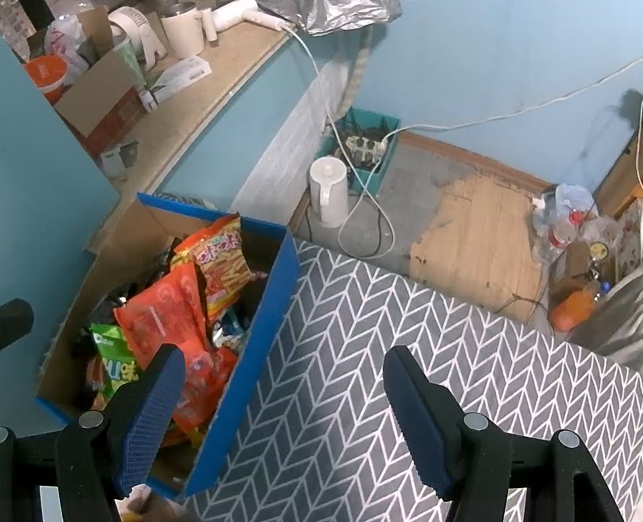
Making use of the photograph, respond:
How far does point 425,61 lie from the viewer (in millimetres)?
1078

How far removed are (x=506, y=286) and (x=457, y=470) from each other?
126.9cm

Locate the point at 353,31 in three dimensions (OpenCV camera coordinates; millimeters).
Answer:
(132, -787, 1006)

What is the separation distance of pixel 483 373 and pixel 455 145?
1229 millimetres

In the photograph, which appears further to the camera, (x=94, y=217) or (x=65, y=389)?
(x=94, y=217)

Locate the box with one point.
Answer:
(254, 356)

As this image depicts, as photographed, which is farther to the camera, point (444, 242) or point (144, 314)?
point (444, 242)

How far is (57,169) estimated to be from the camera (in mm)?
364

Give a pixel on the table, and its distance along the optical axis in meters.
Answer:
(336,388), 0.390 meters

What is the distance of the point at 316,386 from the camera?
1.284 ft

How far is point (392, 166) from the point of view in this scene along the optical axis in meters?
1.42

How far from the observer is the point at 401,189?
136.5 centimetres

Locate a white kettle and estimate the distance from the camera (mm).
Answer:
(330, 193), 1092 mm

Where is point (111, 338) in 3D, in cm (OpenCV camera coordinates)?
(-22.0, 8.3, 31.4)

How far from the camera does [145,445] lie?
0.07 metres

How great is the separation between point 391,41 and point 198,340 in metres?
1.21

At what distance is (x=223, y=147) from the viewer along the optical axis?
0.73 m

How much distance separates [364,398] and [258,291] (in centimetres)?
17.6

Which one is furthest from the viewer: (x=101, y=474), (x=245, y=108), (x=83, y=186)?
(x=245, y=108)

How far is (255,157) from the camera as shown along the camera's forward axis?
2.920 feet
